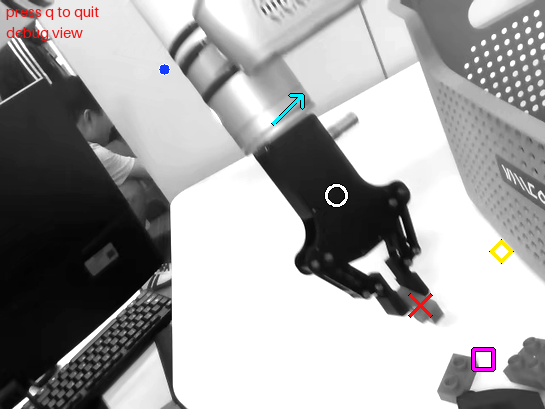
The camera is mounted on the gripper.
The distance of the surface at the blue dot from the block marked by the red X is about 20.2 inches.
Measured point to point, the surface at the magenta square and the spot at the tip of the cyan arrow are 8.3 inches apart.
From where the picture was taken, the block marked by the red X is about 14.6 inches away.
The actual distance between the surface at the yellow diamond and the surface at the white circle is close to 6.2 inches.
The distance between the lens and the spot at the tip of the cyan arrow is 12.7 inches.
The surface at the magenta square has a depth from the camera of 13.6 inches.
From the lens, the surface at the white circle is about 13.2 inches away.
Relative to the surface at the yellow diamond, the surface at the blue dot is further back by 12.6 inches.
